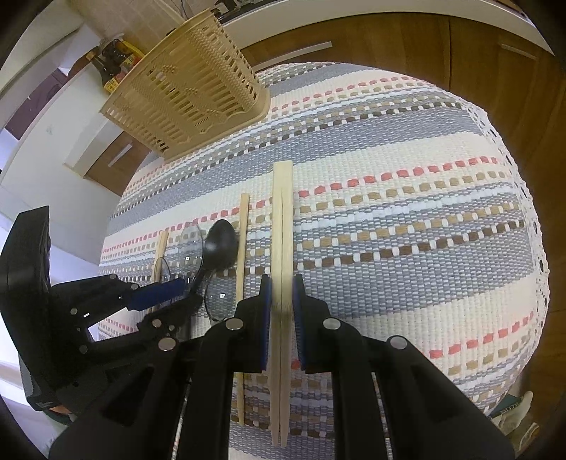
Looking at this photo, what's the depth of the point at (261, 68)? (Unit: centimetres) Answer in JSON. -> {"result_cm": 28.3}
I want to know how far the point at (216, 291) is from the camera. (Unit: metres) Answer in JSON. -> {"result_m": 0.170}
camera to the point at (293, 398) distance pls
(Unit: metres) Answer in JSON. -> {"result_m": 0.114}
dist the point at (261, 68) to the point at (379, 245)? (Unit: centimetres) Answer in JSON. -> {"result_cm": 32.8}
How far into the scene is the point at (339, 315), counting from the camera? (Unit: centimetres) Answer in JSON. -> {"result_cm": 12.5}
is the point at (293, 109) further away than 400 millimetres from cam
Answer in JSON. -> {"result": false}
